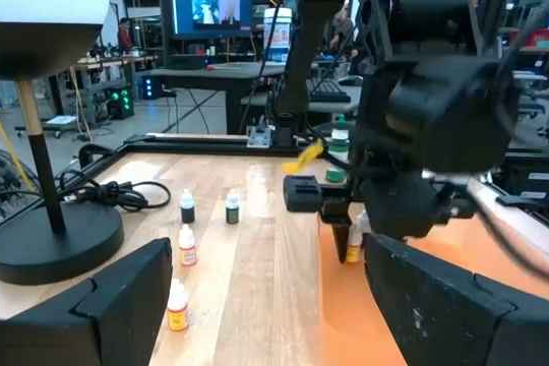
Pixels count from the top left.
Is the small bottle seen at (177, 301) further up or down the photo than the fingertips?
down

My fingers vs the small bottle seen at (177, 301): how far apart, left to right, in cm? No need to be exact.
6 centimeters to the left

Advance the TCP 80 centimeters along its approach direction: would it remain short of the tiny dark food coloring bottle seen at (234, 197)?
no

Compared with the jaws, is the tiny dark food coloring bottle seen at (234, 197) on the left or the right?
left

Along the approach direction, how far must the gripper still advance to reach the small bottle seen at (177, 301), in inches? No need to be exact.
5 inches

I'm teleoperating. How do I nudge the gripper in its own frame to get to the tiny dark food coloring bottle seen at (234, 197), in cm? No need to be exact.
1 centimeter to the left; 12 centimeters down; 35 centimeters forward

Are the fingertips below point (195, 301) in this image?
no

